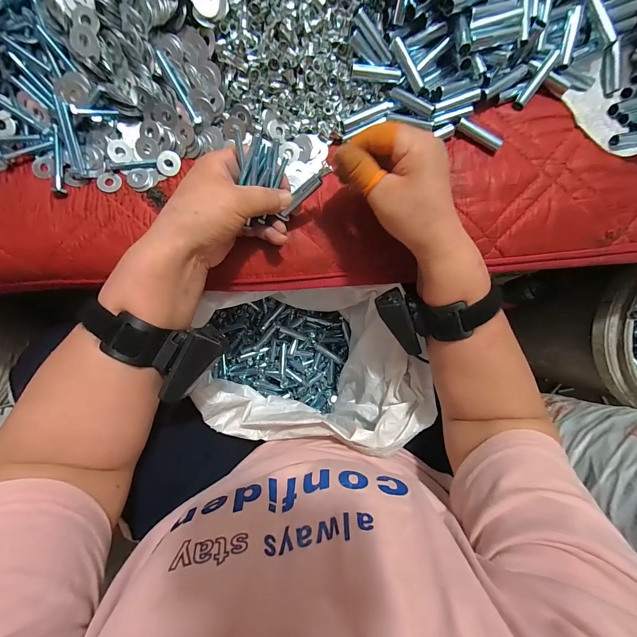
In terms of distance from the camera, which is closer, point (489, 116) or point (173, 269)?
point (173, 269)

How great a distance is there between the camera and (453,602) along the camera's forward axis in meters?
0.17

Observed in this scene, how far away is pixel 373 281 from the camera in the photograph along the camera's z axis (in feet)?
1.14

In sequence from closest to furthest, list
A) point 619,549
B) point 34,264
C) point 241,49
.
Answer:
point 619,549 < point 241,49 < point 34,264

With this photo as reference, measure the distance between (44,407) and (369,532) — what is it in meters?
0.25

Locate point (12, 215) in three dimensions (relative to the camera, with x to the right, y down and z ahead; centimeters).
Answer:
(-29.2, -9.8, 28.7)

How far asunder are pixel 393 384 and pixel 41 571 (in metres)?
0.35

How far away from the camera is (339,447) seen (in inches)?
14.32

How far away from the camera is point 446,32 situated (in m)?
0.28

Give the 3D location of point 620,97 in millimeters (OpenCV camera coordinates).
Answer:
(321, -235, 320)

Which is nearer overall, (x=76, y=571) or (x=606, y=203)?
(x=76, y=571)

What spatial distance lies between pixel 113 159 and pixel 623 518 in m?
0.73

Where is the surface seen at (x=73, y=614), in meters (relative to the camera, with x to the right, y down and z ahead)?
(-0.145, 0.175, 0.179)

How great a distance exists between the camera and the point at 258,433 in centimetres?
38.9

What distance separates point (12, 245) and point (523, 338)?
2.937 feet

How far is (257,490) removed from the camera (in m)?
0.25

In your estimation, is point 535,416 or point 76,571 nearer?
point 76,571

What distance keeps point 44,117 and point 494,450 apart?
504mm

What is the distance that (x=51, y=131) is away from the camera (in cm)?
28.5

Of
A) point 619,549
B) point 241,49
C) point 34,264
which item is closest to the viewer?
point 619,549

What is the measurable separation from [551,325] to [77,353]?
793 mm

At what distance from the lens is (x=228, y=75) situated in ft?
0.92

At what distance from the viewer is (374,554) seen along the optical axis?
0.19m
